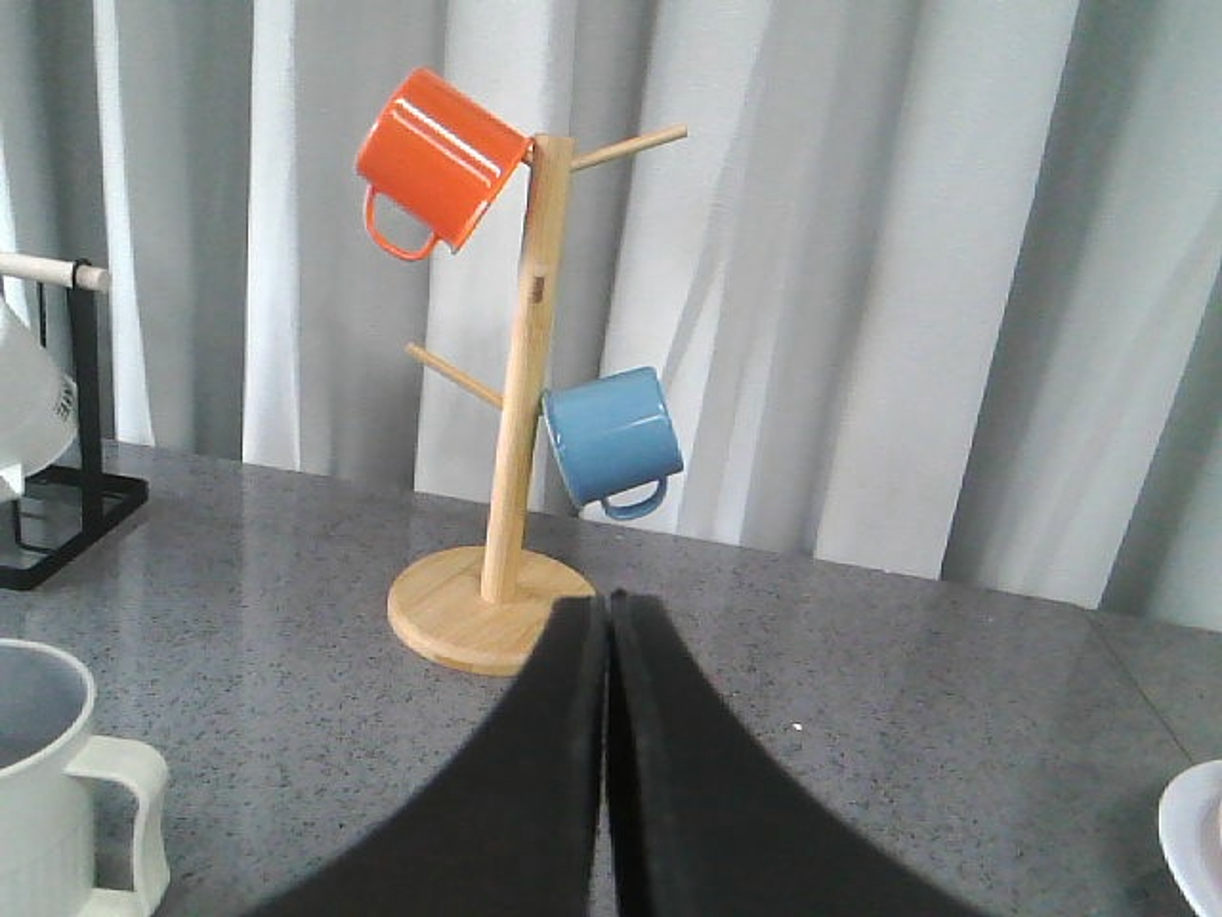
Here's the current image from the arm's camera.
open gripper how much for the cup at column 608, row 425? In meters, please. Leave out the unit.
0.067
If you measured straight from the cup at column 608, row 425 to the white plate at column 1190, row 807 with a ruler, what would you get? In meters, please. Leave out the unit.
0.342
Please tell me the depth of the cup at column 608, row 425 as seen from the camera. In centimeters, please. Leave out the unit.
51.8
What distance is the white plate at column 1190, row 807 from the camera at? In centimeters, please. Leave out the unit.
45.3
